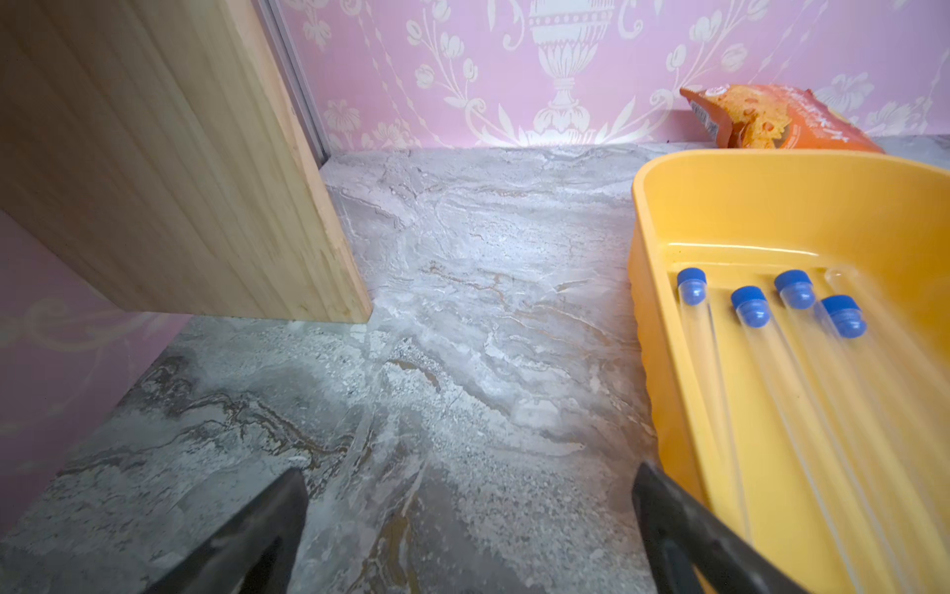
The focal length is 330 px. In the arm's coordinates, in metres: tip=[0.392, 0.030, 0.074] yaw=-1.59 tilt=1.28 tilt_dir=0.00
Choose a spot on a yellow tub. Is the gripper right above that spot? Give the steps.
Yellow tub: at (747, 215)
Spot straight below the gripper: (480, 539)
Offset right in the picture ≈ 0.190 m
Offset up in the picture ≈ 0.167 m
Picture right, in the arm's axes = (cos(yaw), sin(yaw)) = (cos(-1.59), sin(-1.59)) = (-0.019, -1.000)
Picture up, in the arm's axes = (-sin(yaw), cos(yaw)) = (1.000, -0.019)
Move = offset right × picture right + offset up × picture up = 0.190 × (-0.019, -1.000) + 0.167 × (1.000, -0.019) = (0.163, -0.193) m
Target = tip + move = (0.392, 0.030) + (0.163, -0.193) = (0.555, -0.163) m
Distance to move = √(0.163² + (-0.193)²) = 0.253 m
Lined up (within 0.02 m)? 0.253 ≥ 0.02, so no
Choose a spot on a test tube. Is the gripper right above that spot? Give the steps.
Test tube: at (836, 489)
Spot straight below the gripper: (480, 539)
Offset right in the picture ≈ 0.149 m
Offset up in the picture ≈ 0.013 m
Picture right, in the arm's axes = (cos(yaw), sin(yaw)) = (cos(-1.59), sin(-1.59)) = (-0.019, -1.000)
Picture up, in the arm's axes = (-sin(yaw), cos(yaw)) = (1.000, -0.019)
Move = offset right × picture right + offset up × picture up = 0.149 × (-0.019, -1.000) + 0.013 × (1.000, -0.019) = (0.010, -0.149) m
Target = tip + move = (0.392, 0.030) + (0.010, -0.149) = (0.402, -0.119) m
Distance to move = √(0.010² + (-0.149)²) = 0.149 m
Lined up (within 0.02 m)? 0.149 ≥ 0.02, so no
